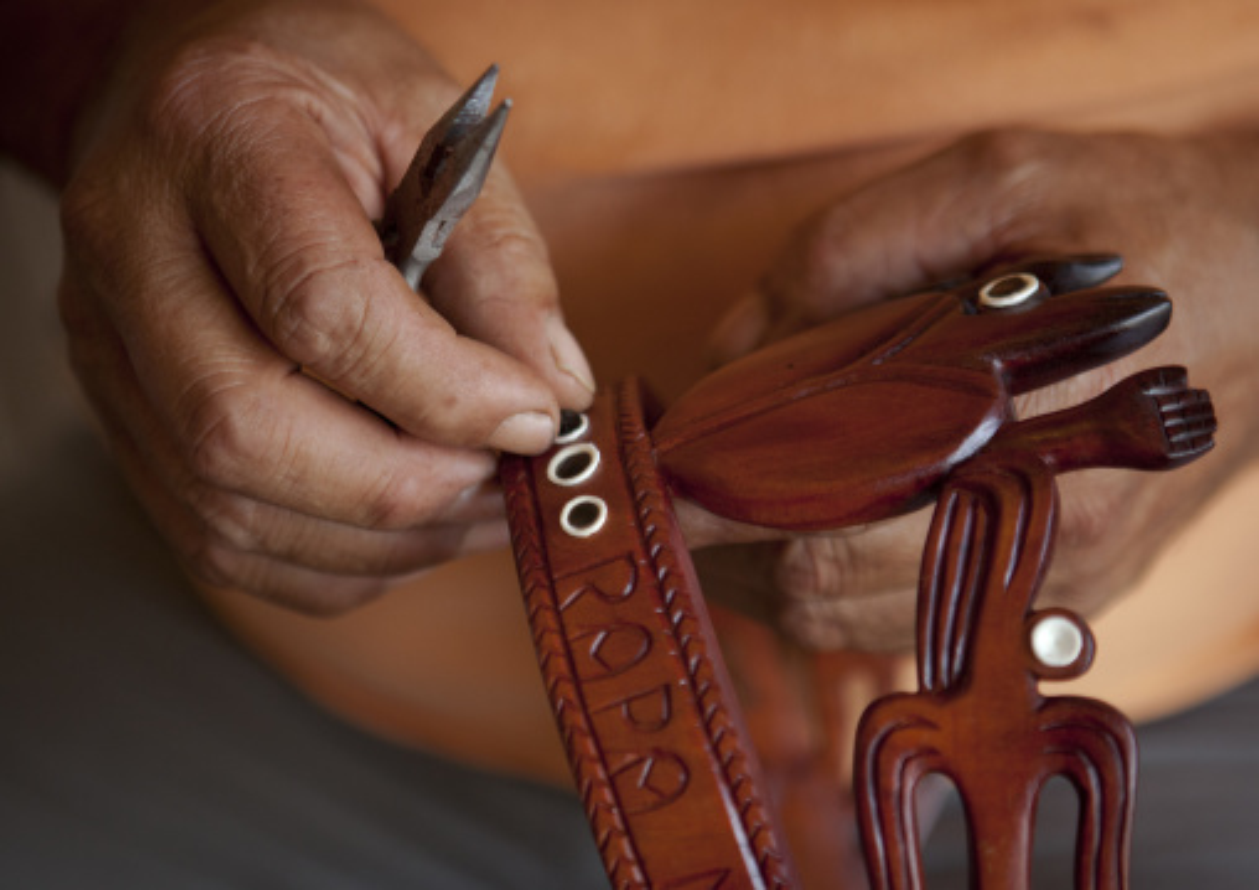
distance from camera to the carved wooden head near [890, 375] (mm)?
Answer: 430 millimetres
which is nearer, pixel [516, 13] or pixel [1101, 497]
Answer: pixel [1101, 497]
depth of pixel [360, 549]
Use mm.
Answer: 498 millimetres
Compute the norm of the vector from the carved wooden head near [890, 375] to pixel [360, 549]. Use mm.
Answer: 146 millimetres
